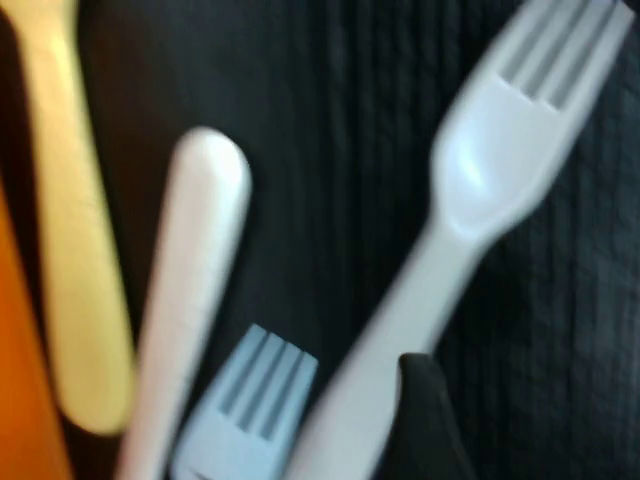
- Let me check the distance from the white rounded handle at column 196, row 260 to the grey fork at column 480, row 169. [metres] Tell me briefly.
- Approximately 0.085 m.
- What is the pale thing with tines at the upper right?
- It is a white fork that looks like plastic.
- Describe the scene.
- Several pieces of pale plastic-looking cutlery lie on a dark, grained surface, including two forks with their tines in view. A yellow handle and an orange object are at the left, and a black shape pokes in at the bottom. The picture is rather blurry.
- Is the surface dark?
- Yes, the surface is black or very dark.
